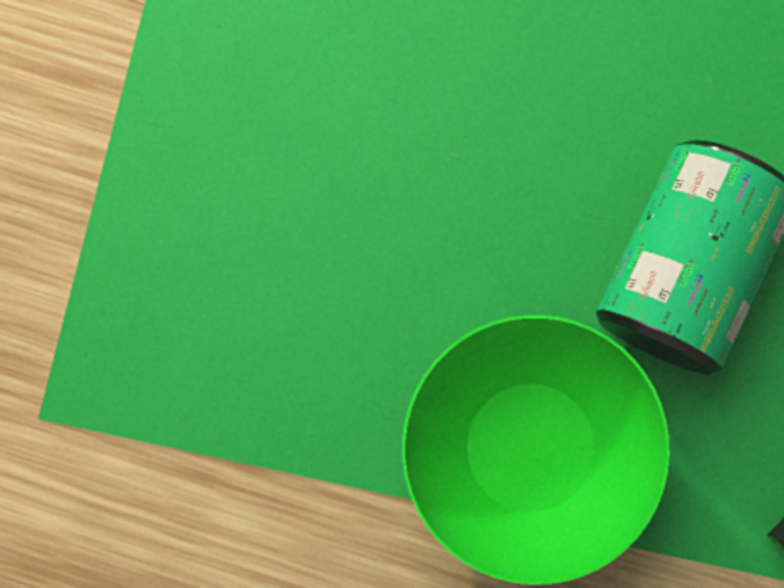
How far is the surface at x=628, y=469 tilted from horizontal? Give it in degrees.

55

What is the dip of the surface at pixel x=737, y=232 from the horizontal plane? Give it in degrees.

16

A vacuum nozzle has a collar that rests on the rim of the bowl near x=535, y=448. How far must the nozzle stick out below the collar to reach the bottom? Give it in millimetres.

55

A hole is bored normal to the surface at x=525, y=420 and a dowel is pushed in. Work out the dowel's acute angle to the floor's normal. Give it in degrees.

0

